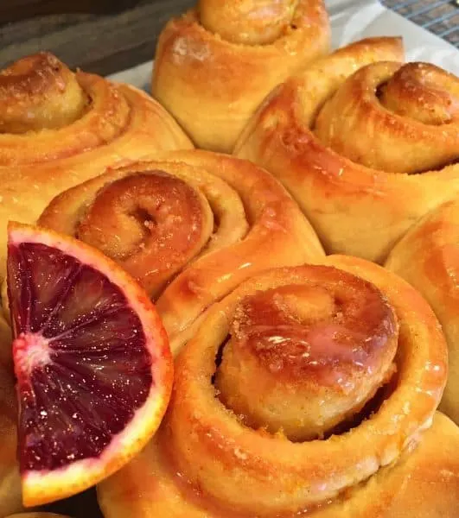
how far away is the blood orange slice from the camera in this shot
23.5 cm
Quick check: width of the glazed roll seen at 186,228?
8.6 cm
How far is the glazed roll seen at 186,228 from the blood orange slice seen at 80,363?
7.1 cm
So how long's the blood orange slice?
6.2 cm
